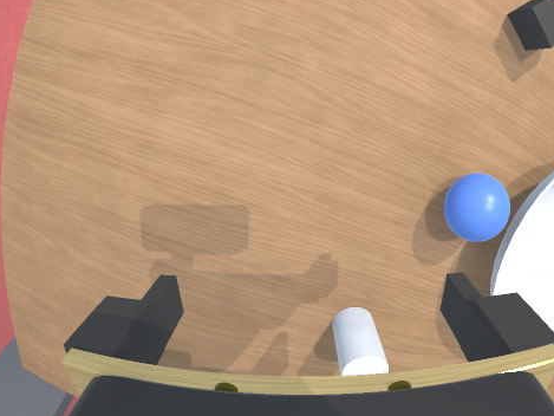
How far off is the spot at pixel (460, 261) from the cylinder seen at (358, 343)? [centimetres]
approx. 10.6 cm
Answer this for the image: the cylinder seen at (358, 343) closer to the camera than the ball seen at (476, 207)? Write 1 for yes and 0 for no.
0
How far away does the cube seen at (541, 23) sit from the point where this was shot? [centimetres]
approx. 14.4 cm
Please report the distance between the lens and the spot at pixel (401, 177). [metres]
approx. 0.216 m
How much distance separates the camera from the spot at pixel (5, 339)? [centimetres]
approx. 141.4 cm
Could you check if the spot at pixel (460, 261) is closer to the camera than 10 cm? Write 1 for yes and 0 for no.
0
